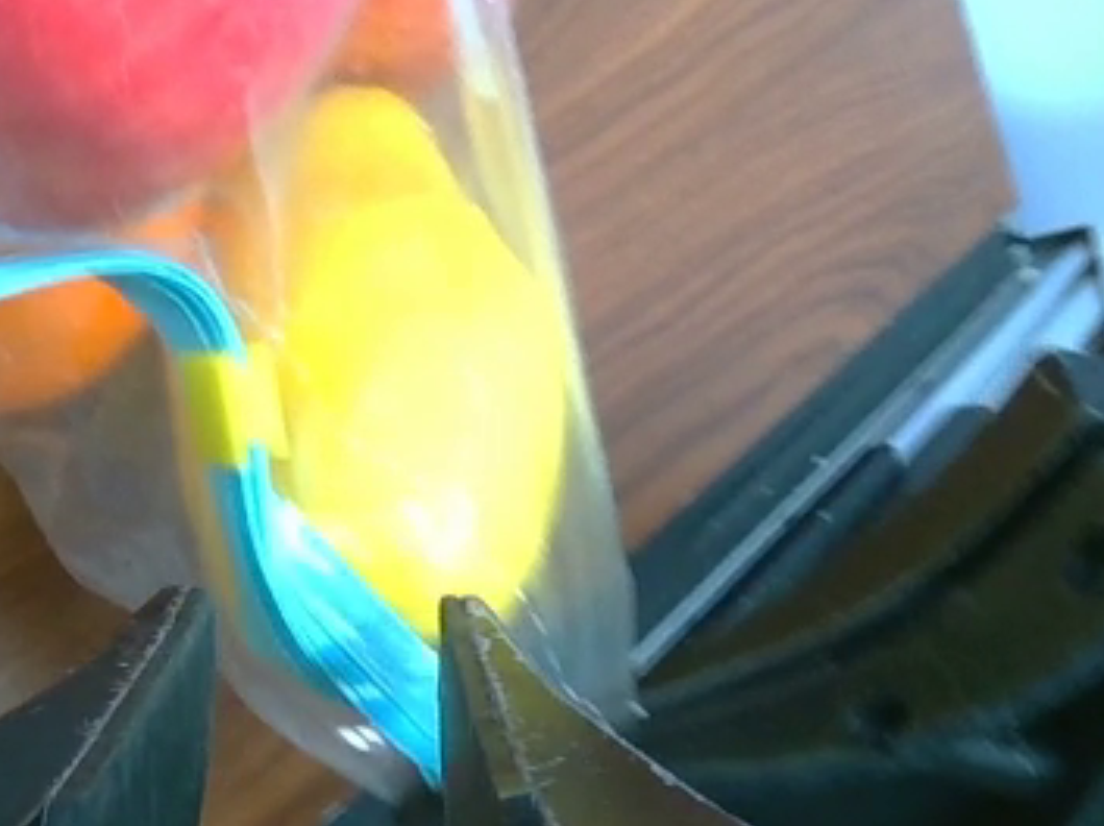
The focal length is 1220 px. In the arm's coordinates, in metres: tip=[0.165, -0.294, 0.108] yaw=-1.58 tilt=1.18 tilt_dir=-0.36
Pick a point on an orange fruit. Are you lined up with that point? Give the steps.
Orange fruit: pixel (20, 351)
Going straight down, the gripper lands at: (268, 627)
Offset right in the image ≈ -0.027 m
Offset up in the image ≈ 0.037 m
Image right, in the arm's axes = (cos(yaw), sin(yaw)) = (cos(-1.58), sin(-1.58)) = (-0.009, -1.000)
Image up, in the arm's axes = (-sin(yaw), cos(yaw)) = (1.000, -0.009)
Move = offset right * image right + offset up * image up = -0.027 * (-0.009, -1.000) + 0.037 * (1.000, -0.009) = (0.037, 0.027) m
Goal = tip + move = (0.165, -0.294) + (0.037, 0.027) = (0.202, -0.267) m
Length of the move = sqrt(0.037^2 + 0.027^2) = 0.046 m
Lined up (within 0.02 m)? 0.046 >= 0.02, so no
